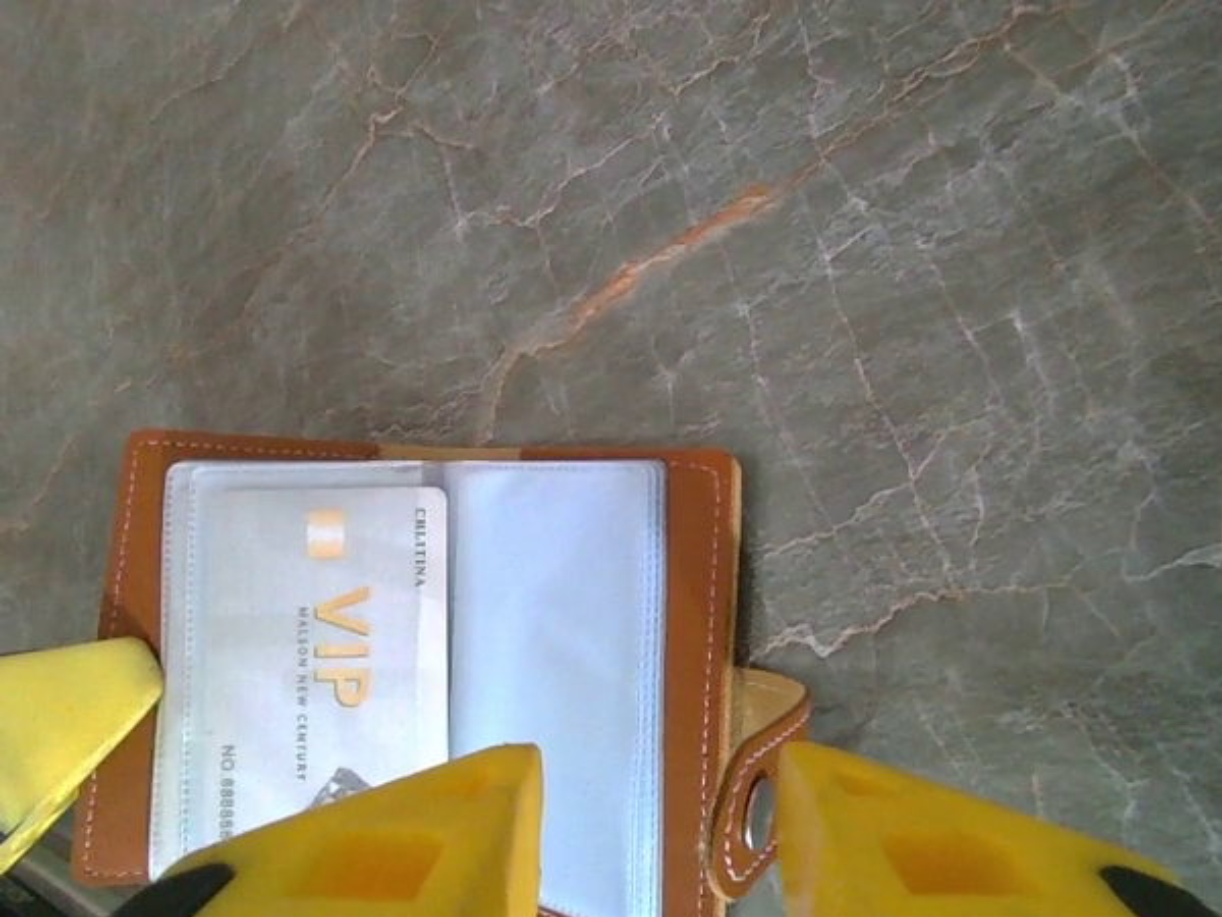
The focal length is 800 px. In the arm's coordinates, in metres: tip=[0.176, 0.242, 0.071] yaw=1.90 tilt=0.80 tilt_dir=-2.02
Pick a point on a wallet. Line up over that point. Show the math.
Wallet: pixel (730, 714)
Going straight down, the gripper lands at: (855, 701)
Offset right in the image ≈ -0.021 m
Offset up in the image ≈ -0.003 m
Image right, in the arm's axes = (cos(yaw), sin(yaw)) = (cos(1.90), sin(1.90)) = (-0.323, 0.946)
Image up, in the arm's axes = (-sin(yaw), cos(yaw)) = (-0.946, -0.323)
Move = offset right × image right + offset up × image up = -0.021 × (-0.323, 0.946) + (-0.003) × (-0.946, -0.323) = (0.010, -0.019) m
Target = tip + move = (0.176, 0.242) + (0.010, -0.019) = (0.186, 0.223) m
Distance to move = √(0.010² + (-0.019)²) = 0.021 m
Lined up already (within 0.02 m)? 0.021 ≥ 0.02, so no
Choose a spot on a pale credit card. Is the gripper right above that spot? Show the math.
Pale credit card: pixel (314, 591)
Going straight down, the gripper lands at: (855, 701)
Offset right in the image ≈ -0.115 m
Offset up in the image ≈ 0.017 m
Image right, in the arm's axes = (cos(yaw), sin(yaw)) = (cos(1.90), sin(1.90)) = (-0.323, 0.946)
Image up, in the arm's axes = (-sin(yaw), cos(yaw)) = (-0.946, -0.323)
Move = offset right × image right + offset up × image up = -0.115 × (-0.323, 0.946) + 0.017 × (-0.946, -0.323) = (0.021, -0.114) m
Target = tip + move = (0.176, 0.242) + (0.021, -0.114) = (0.197, 0.128) m
Distance to move = √(0.021² + (-0.114)²) = 0.116 m
Lined up (within 0.02 m)? 0.116 ≥ 0.02, so no
